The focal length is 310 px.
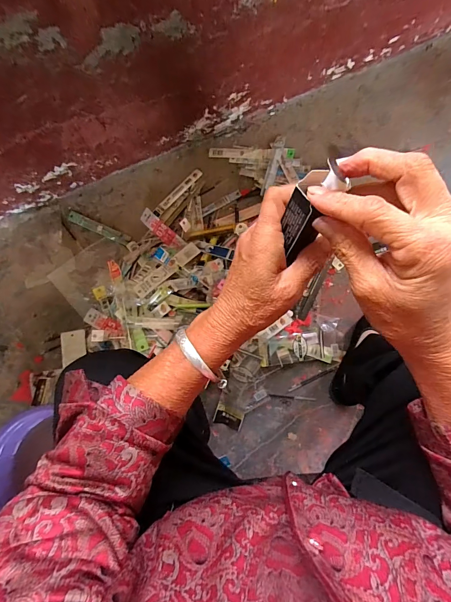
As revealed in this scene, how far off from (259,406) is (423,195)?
0.615 metres

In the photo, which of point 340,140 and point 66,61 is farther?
point 340,140

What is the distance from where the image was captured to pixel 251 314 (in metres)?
0.244

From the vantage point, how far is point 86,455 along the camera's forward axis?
0.761 ft

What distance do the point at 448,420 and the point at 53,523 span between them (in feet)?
0.902

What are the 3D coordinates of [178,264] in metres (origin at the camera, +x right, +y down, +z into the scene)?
(-0.106, -0.083, 0.707)

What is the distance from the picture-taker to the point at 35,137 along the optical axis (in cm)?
63.3

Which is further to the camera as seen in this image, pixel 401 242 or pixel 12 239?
pixel 12 239

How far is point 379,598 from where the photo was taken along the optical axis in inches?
6.89

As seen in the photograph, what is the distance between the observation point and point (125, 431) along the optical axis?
24.0cm

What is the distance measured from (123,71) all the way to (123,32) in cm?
7.1

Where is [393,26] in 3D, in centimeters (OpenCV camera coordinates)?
(38.0, -62.0, 70.7)

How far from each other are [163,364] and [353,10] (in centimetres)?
79.9

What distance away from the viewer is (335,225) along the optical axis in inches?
7.66

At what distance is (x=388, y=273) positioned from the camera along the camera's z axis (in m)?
0.181

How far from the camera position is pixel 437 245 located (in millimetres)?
157

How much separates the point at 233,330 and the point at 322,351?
0.515 metres

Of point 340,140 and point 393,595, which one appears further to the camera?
point 340,140

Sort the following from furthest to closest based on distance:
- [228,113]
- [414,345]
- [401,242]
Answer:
[228,113] > [414,345] > [401,242]

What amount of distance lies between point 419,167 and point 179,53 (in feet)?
1.942

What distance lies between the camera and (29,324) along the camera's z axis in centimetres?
78.7

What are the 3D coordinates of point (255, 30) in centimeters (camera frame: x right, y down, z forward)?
(5.6, -51.0, 58.9)

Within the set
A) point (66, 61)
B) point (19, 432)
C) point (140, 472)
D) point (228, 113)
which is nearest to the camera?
point (140, 472)
